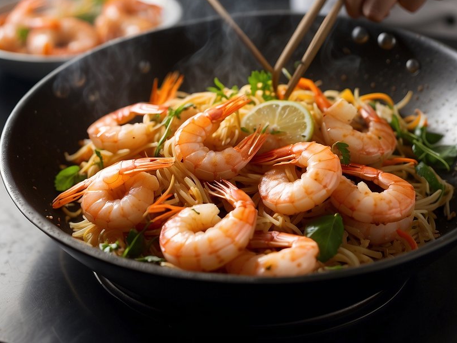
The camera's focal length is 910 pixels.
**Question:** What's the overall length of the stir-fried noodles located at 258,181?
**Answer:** around 23.2 cm

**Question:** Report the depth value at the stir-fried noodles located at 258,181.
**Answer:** around 55.7 cm

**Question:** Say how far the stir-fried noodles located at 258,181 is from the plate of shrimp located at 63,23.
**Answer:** around 36.1 cm

